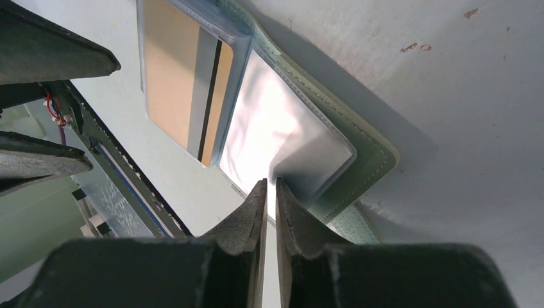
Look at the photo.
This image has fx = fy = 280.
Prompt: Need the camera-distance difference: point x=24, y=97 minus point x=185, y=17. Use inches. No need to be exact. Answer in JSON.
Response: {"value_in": 10}

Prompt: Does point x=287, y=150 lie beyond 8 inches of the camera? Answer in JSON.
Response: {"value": false}

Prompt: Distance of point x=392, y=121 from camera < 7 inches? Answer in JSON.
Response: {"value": true}

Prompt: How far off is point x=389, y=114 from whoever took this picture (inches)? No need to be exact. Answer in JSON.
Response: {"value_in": 4}

